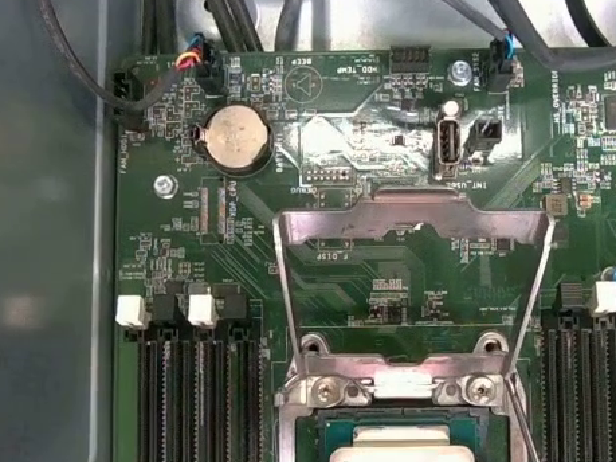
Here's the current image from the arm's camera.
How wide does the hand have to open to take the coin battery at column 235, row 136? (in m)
0.023 m
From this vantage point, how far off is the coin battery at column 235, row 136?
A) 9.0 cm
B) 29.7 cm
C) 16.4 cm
C
